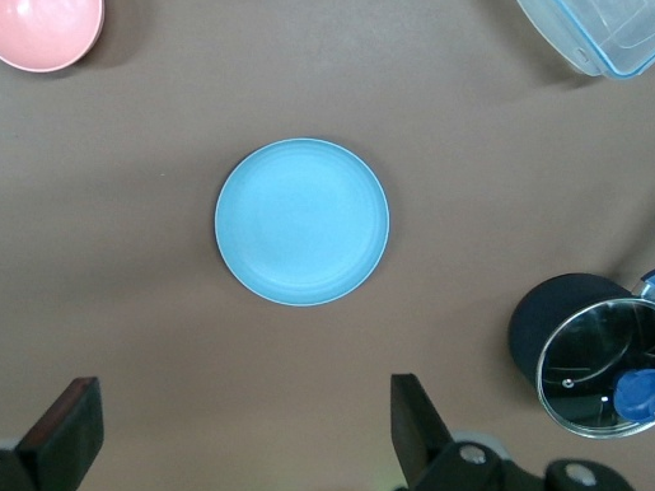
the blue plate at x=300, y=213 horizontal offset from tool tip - right: 3.9 centimetres
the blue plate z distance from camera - 58.4 centimetres
